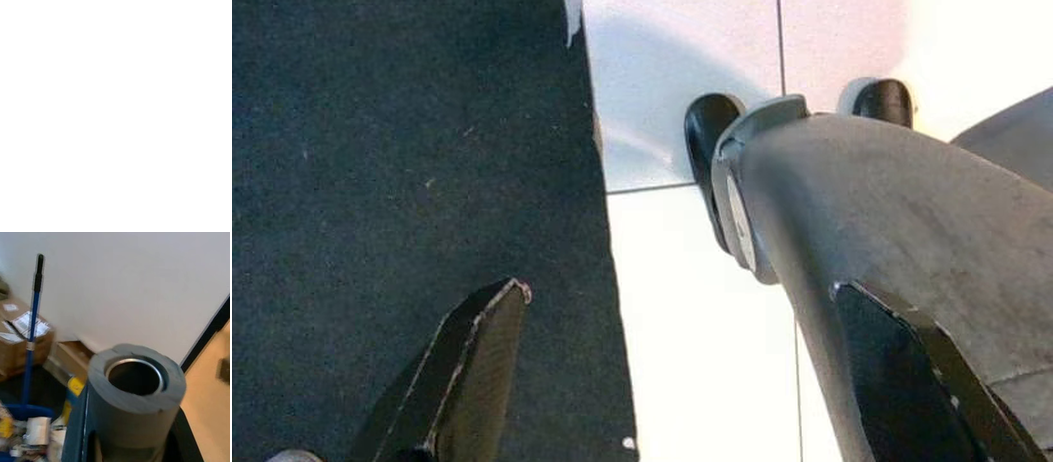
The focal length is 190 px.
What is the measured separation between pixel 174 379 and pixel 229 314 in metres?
0.708

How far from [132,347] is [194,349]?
2.420 ft

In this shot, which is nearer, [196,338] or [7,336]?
[196,338]

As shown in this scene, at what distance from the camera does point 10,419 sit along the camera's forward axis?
77.5 cm

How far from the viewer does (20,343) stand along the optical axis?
88.2cm

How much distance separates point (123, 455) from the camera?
72 millimetres

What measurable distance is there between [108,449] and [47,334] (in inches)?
41.12

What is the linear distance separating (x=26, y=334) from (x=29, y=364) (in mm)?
309

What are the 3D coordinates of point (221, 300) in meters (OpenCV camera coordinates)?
(0.356, -0.158, 0.663)

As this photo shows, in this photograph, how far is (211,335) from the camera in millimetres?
707

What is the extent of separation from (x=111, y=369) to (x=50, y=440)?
0.857 metres

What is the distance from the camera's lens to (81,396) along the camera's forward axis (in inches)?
3.16

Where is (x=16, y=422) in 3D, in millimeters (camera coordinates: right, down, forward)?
(-425, 326, 805)

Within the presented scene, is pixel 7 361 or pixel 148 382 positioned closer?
pixel 148 382

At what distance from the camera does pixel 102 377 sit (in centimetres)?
6.4

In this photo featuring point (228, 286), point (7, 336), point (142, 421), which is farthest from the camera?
point (7, 336)

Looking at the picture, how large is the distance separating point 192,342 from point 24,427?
0.774 meters

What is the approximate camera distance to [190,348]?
2.477 ft

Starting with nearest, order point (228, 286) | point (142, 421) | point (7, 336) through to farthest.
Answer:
1. point (142, 421)
2. point (228, 286)
3. point (7, 336)

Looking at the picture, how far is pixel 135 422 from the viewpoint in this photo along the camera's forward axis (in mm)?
66

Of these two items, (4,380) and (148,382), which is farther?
(4,380)

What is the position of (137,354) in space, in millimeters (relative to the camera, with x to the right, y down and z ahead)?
(8, 3, 72)

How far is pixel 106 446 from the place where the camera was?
7.0 cm
